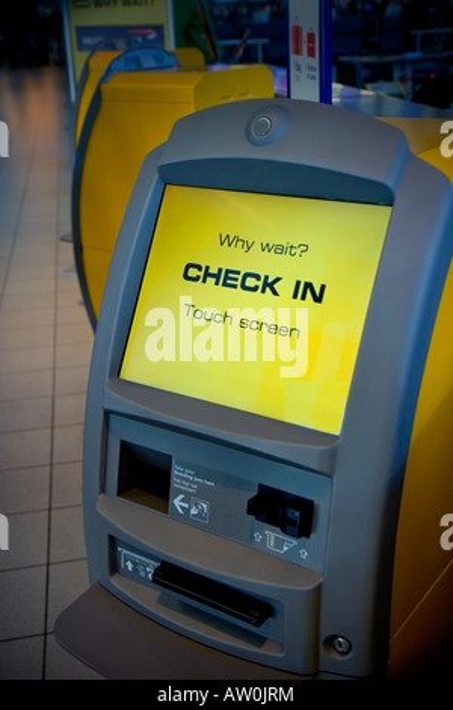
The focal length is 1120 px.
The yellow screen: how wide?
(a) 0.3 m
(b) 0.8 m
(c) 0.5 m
(a) 0.3 m
